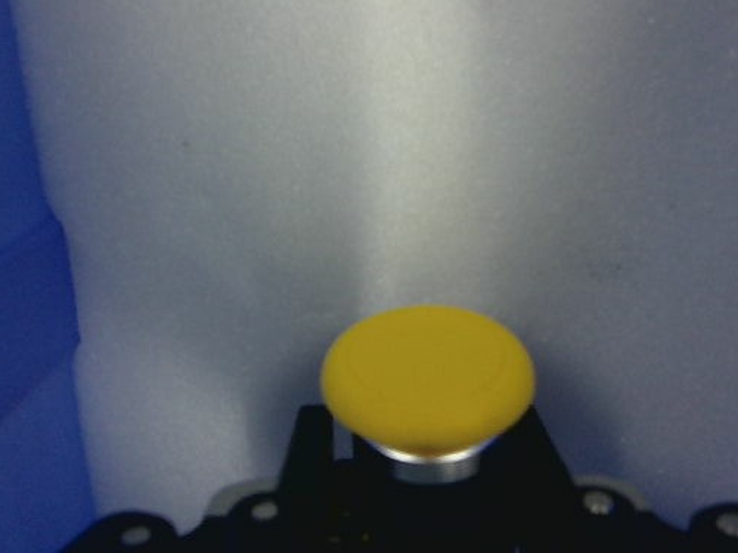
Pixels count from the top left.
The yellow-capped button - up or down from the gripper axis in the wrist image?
up
